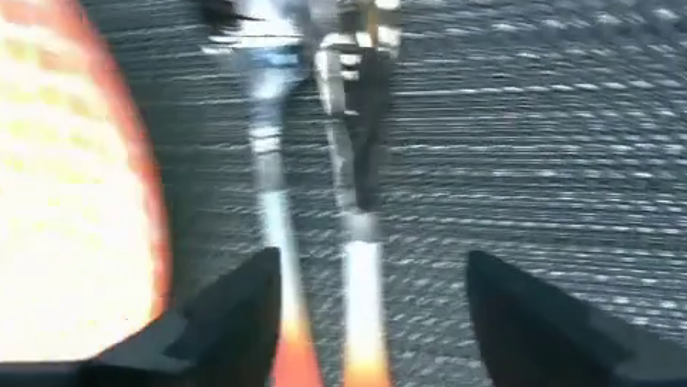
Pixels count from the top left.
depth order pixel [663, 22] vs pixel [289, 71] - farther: pixel [289, 71]
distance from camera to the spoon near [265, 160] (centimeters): 15
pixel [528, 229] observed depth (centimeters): 13
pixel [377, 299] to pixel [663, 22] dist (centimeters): 11
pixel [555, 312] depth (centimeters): 7
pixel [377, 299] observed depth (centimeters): 16
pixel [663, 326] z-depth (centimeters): 13
